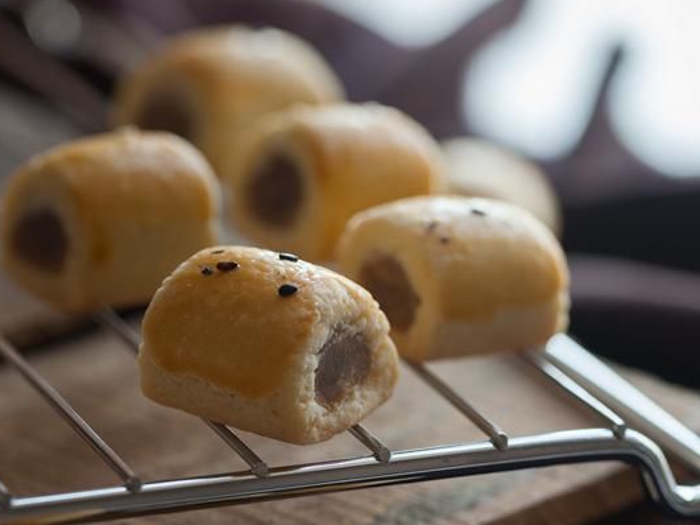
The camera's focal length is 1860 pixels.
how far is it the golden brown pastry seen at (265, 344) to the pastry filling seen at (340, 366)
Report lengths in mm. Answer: ~18 mm.
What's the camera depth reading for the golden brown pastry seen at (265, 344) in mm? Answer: ~317 mm.
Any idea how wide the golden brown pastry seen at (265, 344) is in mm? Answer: ~31 mm.
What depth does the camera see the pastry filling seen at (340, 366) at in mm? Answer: ~328 mm.
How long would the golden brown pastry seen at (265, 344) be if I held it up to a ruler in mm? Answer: ~45 mm.
